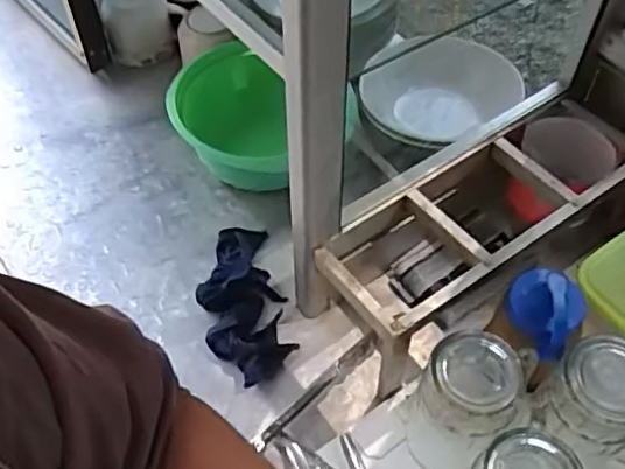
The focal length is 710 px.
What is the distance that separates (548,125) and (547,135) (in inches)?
0.47

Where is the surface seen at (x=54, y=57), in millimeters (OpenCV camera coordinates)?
(-332, -227, 894)

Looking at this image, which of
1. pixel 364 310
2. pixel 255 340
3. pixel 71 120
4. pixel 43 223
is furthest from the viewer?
pixel 71 120

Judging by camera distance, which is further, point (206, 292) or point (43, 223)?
point (43, 223)

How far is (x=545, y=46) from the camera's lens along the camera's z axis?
0.84 m

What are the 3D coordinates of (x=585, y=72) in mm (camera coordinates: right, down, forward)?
(262, -155, 688)

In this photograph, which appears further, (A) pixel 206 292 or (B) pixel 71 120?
(B) pixel 71 120

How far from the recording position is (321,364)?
0.64 m

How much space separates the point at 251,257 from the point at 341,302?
10.1 cm

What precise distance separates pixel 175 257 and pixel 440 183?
0.28m

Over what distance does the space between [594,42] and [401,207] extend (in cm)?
23.4

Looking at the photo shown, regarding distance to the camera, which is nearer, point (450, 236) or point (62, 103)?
point (450, 236)

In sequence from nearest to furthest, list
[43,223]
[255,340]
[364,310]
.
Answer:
1. [364,310]
2. [255,340]
3. [43,223]

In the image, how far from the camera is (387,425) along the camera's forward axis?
611 mm

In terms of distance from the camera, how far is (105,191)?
765 mm

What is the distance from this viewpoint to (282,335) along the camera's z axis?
662 mm

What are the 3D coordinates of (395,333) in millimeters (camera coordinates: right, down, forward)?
(63, 75, 538)

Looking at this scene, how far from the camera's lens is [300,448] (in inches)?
23.62

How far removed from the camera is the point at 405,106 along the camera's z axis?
786 millimetres

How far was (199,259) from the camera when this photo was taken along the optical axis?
0.73 m

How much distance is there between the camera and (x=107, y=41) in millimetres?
866

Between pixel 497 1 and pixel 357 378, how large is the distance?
516mm

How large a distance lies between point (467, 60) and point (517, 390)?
1.339ft
